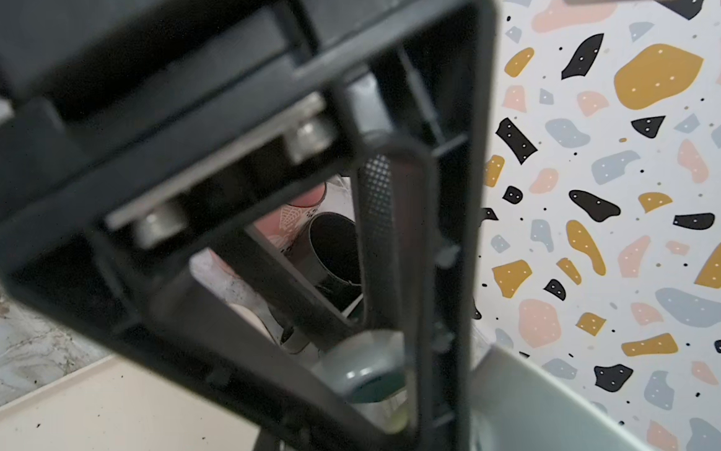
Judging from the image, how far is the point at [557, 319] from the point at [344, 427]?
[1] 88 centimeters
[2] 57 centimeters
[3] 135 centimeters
[2] 57 centimeters
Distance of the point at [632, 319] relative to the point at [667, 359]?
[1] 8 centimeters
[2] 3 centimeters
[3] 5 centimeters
[3] 5 centimeters
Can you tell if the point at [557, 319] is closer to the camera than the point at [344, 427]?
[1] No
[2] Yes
[1] No
